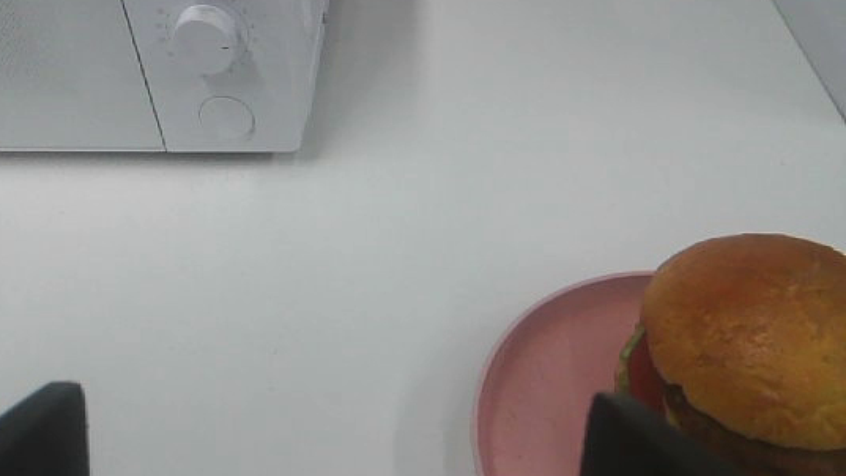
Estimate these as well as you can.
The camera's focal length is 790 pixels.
Left or right of the gripper: the burger?
right
how far is the round pink plate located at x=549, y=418 away from the gripper tips
roughly 0.271 m
I need the approach-axis distance from the fingertips to the burger.
roughly 0.130 m
